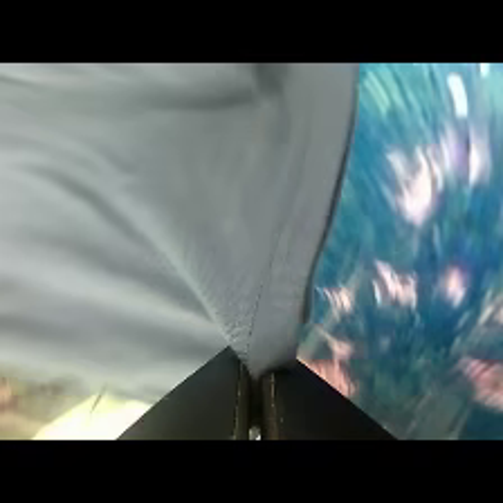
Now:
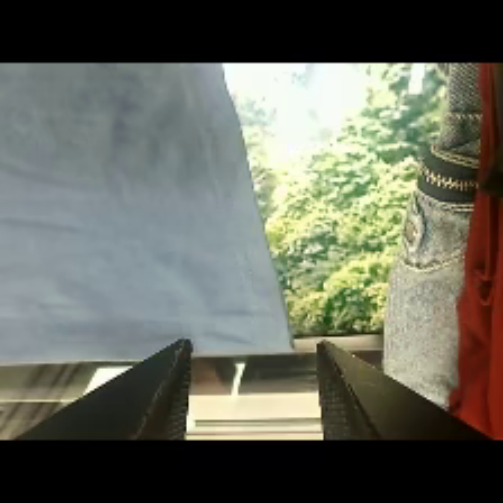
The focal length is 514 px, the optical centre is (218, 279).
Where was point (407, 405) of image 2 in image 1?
on the gripper
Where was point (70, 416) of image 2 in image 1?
on the gripper
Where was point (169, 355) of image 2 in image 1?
on the gripper
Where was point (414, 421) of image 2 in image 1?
on the gripper
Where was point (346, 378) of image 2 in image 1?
on the gripper
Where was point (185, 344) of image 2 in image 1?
on the gripper
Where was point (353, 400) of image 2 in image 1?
on the gripper
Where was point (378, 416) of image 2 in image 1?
on the gripper
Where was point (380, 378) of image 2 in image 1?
on the gripper
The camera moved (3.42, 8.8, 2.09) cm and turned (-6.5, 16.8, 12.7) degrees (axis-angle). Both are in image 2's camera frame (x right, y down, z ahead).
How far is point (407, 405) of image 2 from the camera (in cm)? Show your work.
In image 1: it moves with the camera, so can't triangulate
Depth by eye ≈ 11.4 cm
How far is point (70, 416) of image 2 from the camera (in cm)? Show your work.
In image 1: it moves with the camera, so can't triangulate
Depth by eye ≈ 10.6 cm
